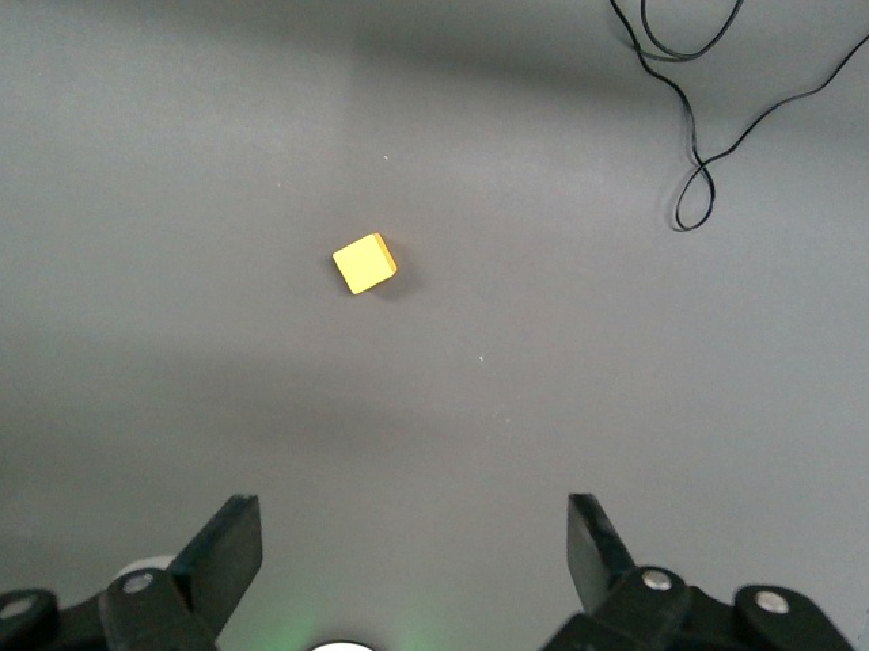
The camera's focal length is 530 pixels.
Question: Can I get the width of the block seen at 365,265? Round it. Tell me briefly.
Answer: About 0.06 metres.

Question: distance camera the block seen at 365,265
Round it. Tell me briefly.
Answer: 0.56 metres, roughly.

